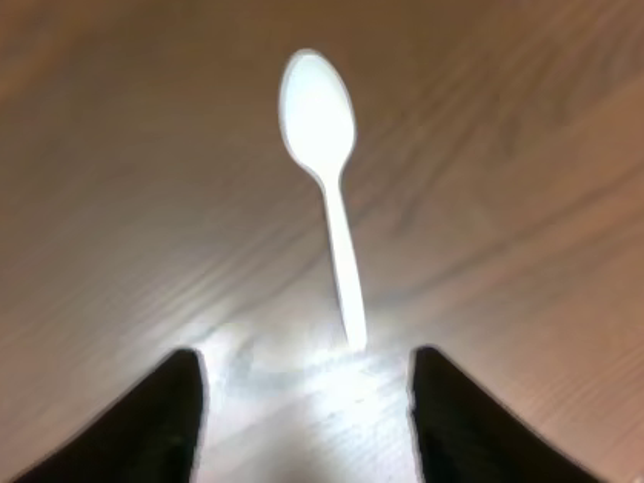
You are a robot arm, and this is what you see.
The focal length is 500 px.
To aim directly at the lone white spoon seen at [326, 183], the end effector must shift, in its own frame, down.
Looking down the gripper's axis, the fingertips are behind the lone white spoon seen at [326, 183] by 18.0 centimeters.
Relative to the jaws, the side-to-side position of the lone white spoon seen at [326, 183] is 1.4 centimeters to the right.
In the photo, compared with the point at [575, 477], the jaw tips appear higher.
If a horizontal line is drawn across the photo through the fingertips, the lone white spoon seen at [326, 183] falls above it.
